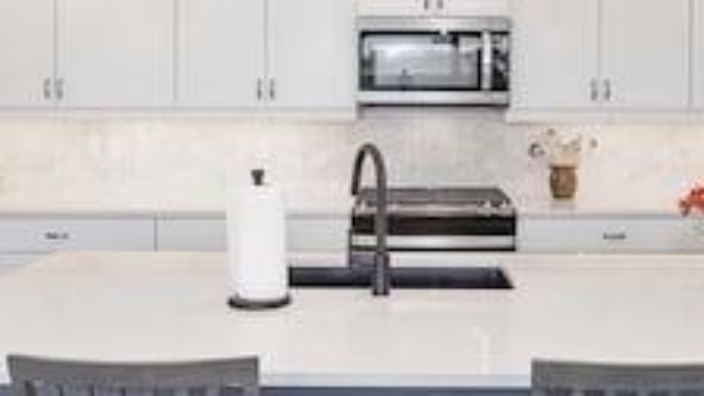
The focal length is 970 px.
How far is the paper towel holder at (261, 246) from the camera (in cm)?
236.6
